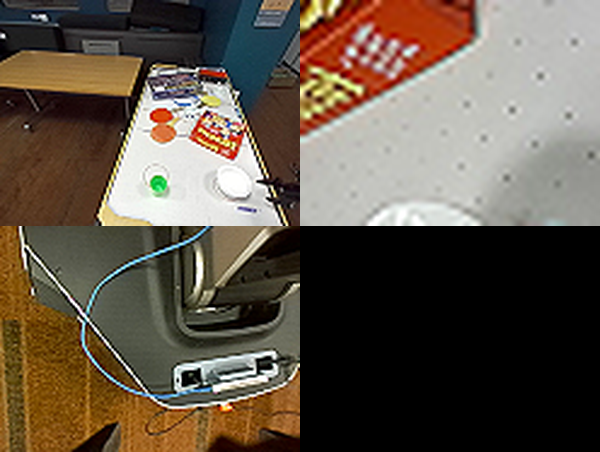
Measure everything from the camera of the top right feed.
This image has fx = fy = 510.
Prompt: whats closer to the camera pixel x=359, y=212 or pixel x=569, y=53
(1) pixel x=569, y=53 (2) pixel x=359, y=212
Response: (1)

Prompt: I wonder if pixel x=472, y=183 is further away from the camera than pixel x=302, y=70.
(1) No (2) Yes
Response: (1)

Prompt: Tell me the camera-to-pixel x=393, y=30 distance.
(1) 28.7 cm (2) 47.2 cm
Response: (1)

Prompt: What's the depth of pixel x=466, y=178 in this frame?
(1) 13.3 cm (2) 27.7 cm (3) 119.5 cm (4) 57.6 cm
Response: (2)

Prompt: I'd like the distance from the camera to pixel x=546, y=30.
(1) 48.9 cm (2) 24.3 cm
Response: (2)

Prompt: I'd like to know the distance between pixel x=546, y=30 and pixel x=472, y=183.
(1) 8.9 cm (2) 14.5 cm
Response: (1)

